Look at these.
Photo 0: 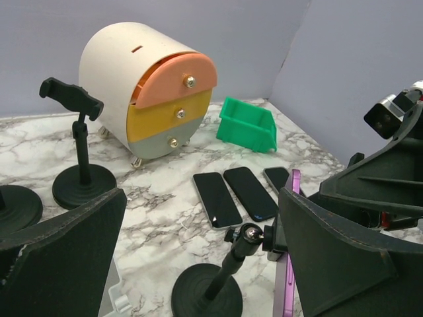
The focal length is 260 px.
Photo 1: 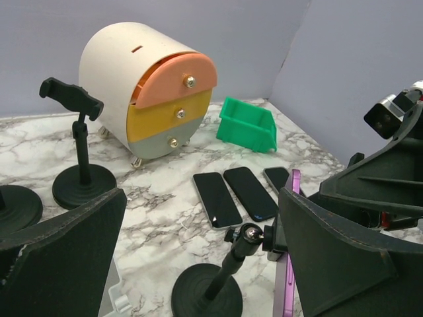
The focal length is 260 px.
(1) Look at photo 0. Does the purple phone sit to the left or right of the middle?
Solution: right
